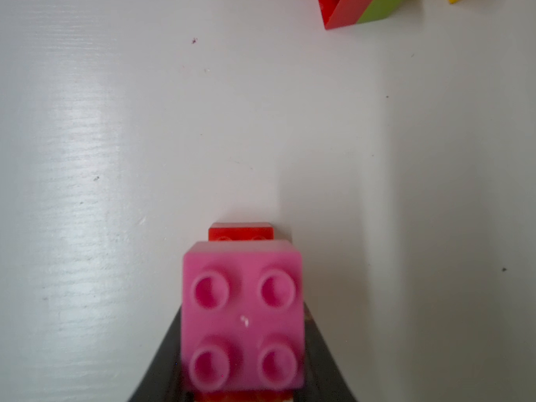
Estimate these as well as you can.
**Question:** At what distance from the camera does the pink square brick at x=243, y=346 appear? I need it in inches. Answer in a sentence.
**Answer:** The depth at the pink square brick at x=243, y=346 is 2.7 in.

